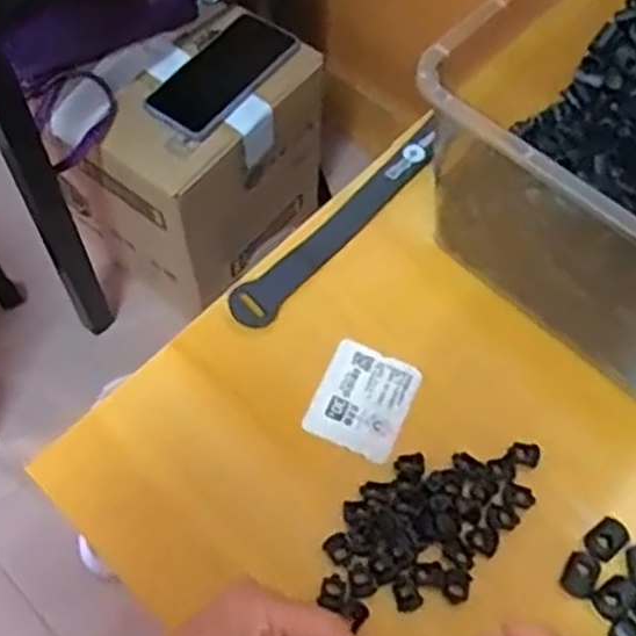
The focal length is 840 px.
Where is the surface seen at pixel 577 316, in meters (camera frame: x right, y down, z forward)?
(0.141, -0.002, 0.472)

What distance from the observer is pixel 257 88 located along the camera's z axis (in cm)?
85.0

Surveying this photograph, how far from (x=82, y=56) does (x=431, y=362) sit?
54.8cm

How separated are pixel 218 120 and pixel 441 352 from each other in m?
0.424

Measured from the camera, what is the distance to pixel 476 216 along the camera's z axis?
0.458 m

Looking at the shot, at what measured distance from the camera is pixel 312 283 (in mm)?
499

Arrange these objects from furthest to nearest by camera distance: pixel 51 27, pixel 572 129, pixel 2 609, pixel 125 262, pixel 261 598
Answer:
pixel 125 262
pixel 2 609
pixel 51 27
pixel 572 129
pixel 261 598

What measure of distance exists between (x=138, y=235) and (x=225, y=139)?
0.799 feet

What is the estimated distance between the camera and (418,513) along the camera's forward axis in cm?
43.5

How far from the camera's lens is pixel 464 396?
476 mm

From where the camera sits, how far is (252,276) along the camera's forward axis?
494mm

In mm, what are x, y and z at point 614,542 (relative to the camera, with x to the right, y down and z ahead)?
(144, 109, 431)

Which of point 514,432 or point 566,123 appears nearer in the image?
point 514,432

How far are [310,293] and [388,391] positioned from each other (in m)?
0.075

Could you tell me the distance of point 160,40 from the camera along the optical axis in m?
0.883

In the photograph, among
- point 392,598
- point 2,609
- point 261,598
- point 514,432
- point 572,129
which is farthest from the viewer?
point 2,609

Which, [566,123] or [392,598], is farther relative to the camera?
[566,123]

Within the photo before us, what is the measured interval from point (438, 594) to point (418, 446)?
2.87 inches

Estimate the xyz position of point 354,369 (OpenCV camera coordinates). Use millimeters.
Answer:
(20, 28, 475)

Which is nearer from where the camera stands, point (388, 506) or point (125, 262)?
point (388, 506)

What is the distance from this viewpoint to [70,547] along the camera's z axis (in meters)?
0.931

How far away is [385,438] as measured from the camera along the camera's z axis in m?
0.457

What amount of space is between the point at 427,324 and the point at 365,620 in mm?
173
